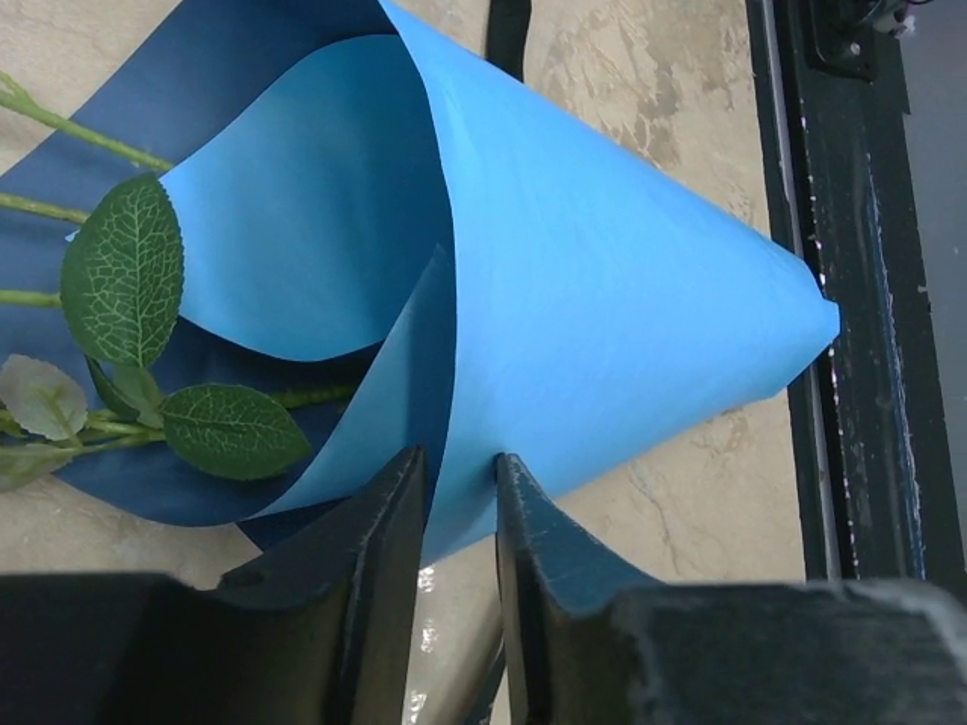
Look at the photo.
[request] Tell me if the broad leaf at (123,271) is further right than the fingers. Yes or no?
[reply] no
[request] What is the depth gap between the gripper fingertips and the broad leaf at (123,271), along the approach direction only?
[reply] about 34 mm
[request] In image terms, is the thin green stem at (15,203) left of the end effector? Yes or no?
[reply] yes
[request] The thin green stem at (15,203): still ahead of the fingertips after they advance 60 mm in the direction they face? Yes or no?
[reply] yes
